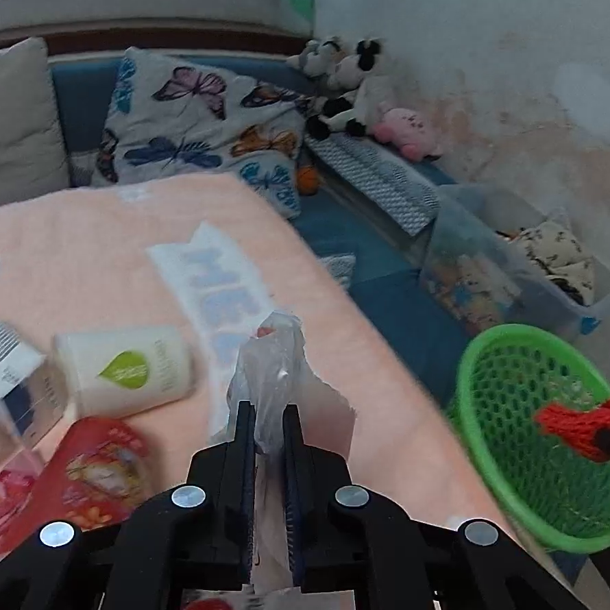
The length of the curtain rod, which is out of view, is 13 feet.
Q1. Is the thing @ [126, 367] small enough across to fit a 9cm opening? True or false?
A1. true

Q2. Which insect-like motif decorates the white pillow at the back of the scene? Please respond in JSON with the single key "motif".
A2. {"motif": "butterfly"}

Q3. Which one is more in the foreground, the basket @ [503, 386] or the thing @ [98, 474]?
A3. the thing @ [98, 474]

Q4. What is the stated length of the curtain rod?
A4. The curtain rod is stated to be 13 feet long.

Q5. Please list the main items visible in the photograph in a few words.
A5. Pillows, stuffed toys, plastic bin, green basket, white cylinder, red package, plastic bag

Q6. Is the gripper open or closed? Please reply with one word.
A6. Closed

